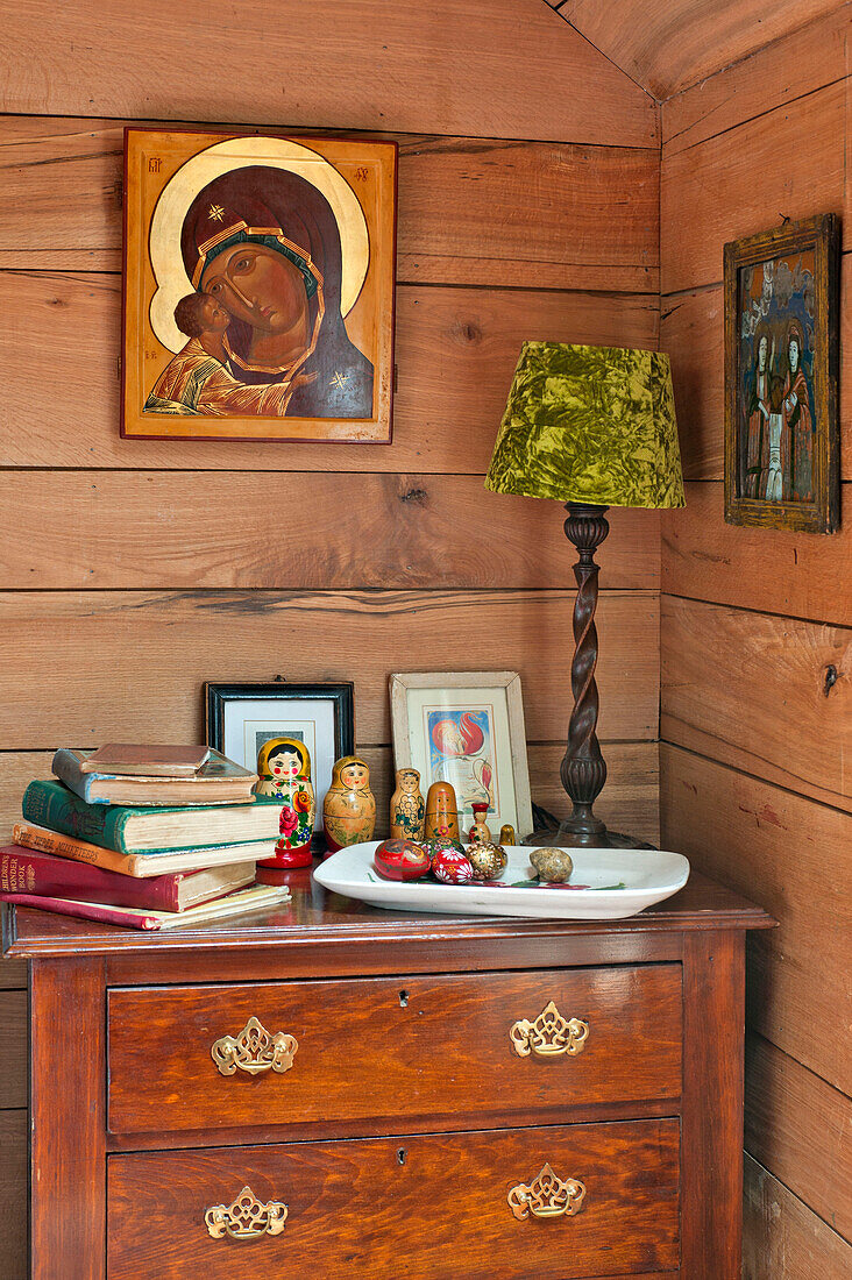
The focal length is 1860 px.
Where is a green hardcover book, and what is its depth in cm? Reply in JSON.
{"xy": [148, 822], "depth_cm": 193.5}
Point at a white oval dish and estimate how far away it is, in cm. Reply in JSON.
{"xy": [519, 901], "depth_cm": 193.6}
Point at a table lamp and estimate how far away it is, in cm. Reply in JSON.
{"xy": [589, 469], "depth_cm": 203.8}
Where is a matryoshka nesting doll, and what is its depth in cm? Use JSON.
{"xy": [292, 797], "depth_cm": 216.6}
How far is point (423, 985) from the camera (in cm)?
193.8
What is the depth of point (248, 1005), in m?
1.912
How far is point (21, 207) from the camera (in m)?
2.178
